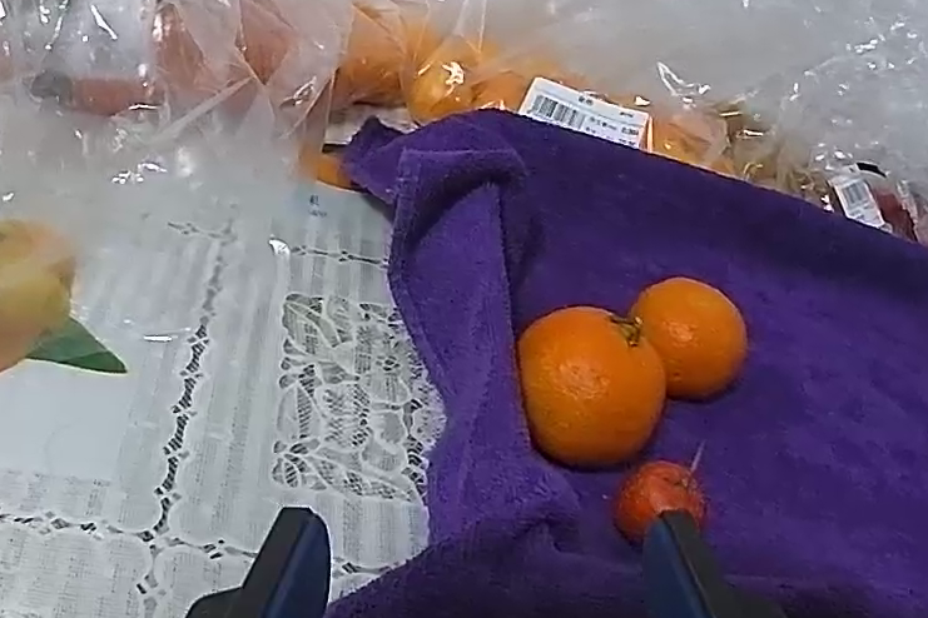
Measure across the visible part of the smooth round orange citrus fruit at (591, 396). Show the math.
Actual size ≈ 4.2 cm
Edge pixels: (591, 307), (591, 467)
Size in the image = 467 - 307 = 160 px
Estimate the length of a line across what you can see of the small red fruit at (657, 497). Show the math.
Actual size ≈ 2.3 cm
Edge pixels: (614, 511), (698, 485)
Size in the image = √((698 - 614)² + (511 - 485)²) = 88 px
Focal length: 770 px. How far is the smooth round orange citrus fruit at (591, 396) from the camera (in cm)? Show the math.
Depth = focal length × actual size / size in the image = 770 × 4.2 / 160 = 20.2 cm
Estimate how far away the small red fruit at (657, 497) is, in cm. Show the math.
Depth = focal length × actual size / size in the image = 770 × 2.3 / 88 = 20.1 cm
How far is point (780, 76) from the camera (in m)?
0.390
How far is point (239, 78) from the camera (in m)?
0.264
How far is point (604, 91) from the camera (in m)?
0.357
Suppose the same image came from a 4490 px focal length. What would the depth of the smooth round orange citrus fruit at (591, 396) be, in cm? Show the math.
Depth = focal length × actual size / size in the image = 4490 × 4.2 / 160 = 117.9 cm
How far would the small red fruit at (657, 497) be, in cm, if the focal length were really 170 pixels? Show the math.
Depth = focal length × actual size / size in the image = 170 × 2.3 / 88 = 4.4 cm
